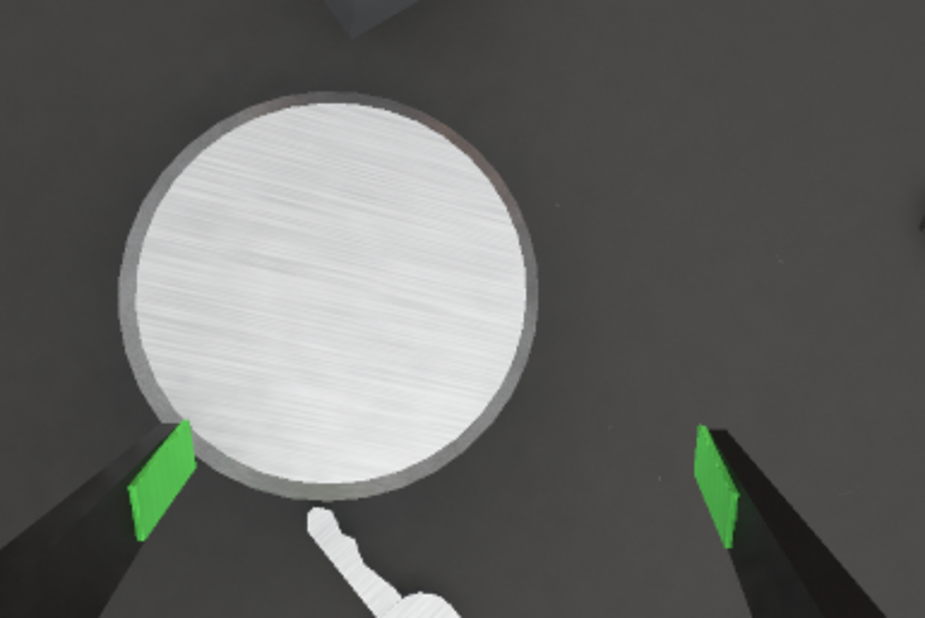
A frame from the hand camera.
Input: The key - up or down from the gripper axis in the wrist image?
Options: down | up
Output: down
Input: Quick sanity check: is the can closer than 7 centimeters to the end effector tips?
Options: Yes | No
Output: Yes
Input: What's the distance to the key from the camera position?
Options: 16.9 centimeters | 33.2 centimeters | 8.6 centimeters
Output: 16.9 centimeters
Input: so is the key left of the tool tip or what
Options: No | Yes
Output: Yes
